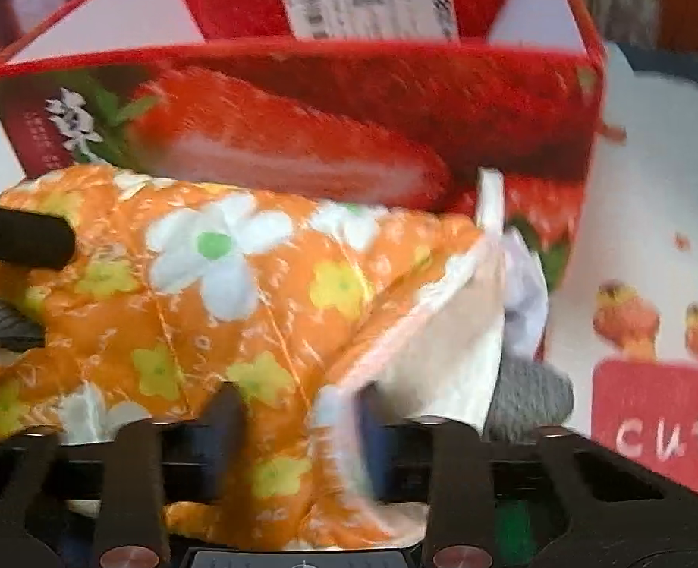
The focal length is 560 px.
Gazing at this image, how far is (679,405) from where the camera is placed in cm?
22.5

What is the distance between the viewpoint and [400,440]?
0.097m

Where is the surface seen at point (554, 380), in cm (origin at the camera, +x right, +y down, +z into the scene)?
(7.6, 3.6, 19.7)

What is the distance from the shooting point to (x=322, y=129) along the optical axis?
0.232 meters

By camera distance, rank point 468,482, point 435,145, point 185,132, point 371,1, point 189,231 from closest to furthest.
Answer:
1. point 468,482
2. point 189,231
3. point 435,145
4. point 185,132
5. point 371,1

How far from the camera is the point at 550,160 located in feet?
0.716

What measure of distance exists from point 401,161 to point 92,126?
156mm

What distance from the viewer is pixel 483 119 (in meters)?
0.212

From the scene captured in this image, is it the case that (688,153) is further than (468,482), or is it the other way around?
(688,153)

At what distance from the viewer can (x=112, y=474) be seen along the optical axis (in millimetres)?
73

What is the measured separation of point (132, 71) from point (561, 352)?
0.779 feet

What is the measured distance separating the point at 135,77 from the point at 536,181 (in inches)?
7.21

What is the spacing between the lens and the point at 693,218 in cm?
30.4

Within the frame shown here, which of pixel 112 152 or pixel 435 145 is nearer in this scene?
pixel 435 145

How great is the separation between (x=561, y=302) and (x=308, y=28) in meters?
0.297

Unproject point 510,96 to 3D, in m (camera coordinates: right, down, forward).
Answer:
(0.063, -0.070, 0.201)

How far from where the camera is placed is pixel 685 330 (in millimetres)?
252
